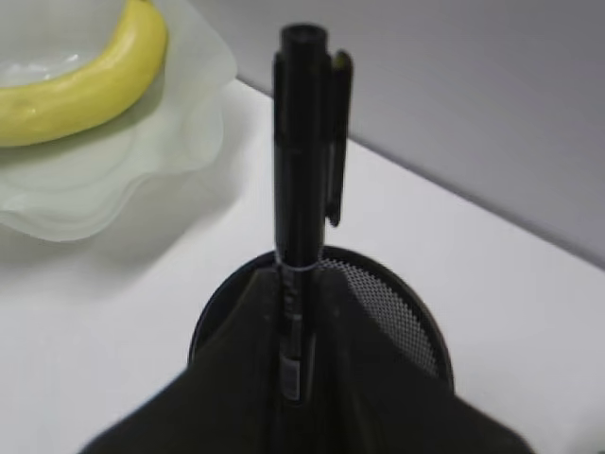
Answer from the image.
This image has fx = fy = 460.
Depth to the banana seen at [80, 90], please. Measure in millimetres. Estimated at 285 mm.
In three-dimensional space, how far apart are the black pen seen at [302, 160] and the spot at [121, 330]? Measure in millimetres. It's about 181 mm.
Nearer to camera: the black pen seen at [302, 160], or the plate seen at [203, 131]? Going with the black pen.
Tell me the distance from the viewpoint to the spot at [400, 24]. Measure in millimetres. It's 260 mm away.
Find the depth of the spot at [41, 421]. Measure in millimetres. Close to 203 mm.
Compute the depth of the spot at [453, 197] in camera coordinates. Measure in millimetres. Approximately 300 mm.
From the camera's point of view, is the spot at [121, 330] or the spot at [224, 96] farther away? The spot at [224, 96] sits farther back.
